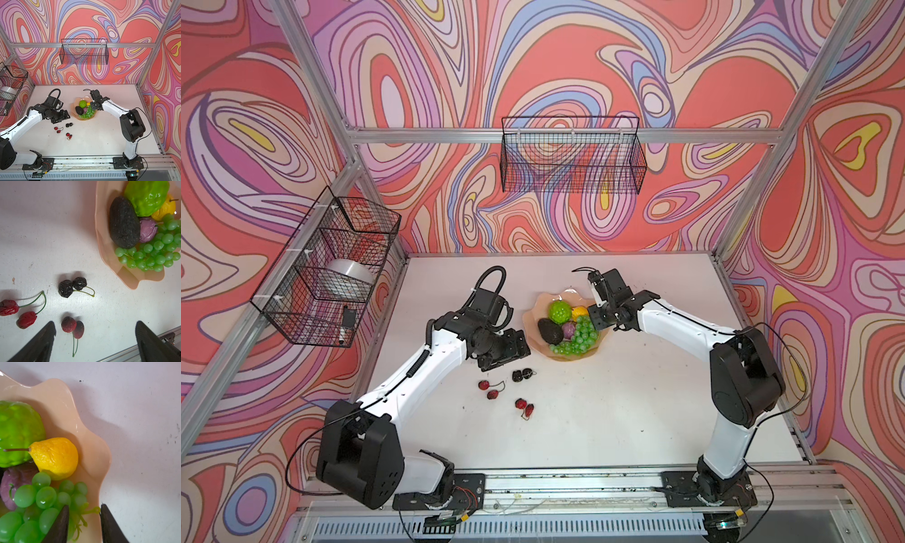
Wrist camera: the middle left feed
right of the claw: the dark avocado at pixel (123, 223)?
Options: No | Yes
Answer:
Yes
How far is it, along the gripper's heading, from the fingertips to the dark avocado at pixel (123, 223)?
Options: 205 mm | 130 mm
Answer:
130 mm
For the hand to aim right at the dark avocado at pixel (123, 223), up or down according to its camera?
Options: down | up
Answer:
up
